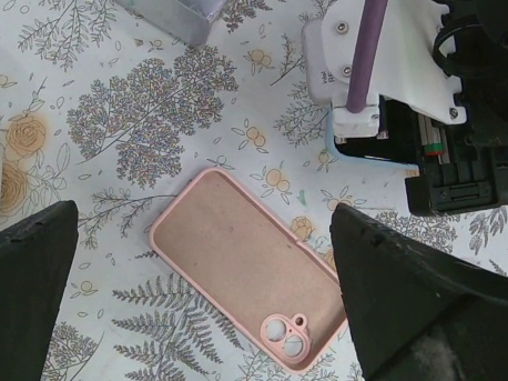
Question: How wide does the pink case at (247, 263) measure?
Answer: about 76 mm

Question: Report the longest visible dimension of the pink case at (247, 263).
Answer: about 152 mm

